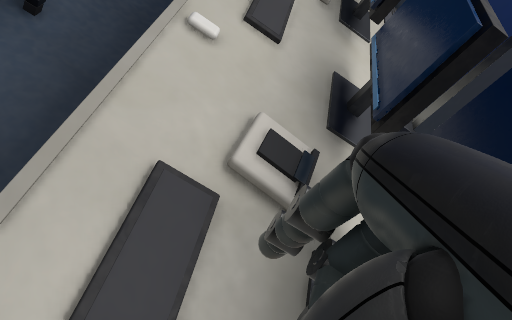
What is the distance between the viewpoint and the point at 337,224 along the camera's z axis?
178 mm

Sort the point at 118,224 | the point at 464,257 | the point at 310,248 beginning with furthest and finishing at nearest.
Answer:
the point at 310,248 > the point at 118,224 > the point at 464,257

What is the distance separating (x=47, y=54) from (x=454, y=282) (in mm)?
2177

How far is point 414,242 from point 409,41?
4.389 feet

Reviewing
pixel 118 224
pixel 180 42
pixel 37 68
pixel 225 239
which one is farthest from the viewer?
pixel 37 68

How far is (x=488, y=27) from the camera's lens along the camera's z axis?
3.322 ft

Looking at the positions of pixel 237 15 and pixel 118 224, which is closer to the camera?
pixel 118 224

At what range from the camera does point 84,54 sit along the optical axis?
210.0 centimetres

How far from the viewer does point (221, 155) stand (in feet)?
3.464

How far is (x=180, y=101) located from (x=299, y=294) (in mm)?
530

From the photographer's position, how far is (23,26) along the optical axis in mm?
1995

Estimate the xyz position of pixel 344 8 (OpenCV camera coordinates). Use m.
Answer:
(0.426, -0.730, 2.150)

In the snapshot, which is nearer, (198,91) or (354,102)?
(198,91)

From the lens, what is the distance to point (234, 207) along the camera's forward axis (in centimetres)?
97.7

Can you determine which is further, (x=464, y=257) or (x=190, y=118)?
(x=190, y=118)

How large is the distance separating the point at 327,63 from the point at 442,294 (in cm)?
167.9

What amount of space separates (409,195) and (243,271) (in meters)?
0.814

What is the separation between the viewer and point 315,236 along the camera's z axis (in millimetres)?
192

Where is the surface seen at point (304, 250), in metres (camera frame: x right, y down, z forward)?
(0.110, 0.206, 1.016)

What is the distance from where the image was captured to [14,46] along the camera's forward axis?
1898mm

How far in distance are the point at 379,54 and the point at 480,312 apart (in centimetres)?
149.7

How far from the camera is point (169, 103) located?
106.6 cm

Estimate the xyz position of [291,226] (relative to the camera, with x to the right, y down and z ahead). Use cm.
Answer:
(1.6, 2.9, 19.8)
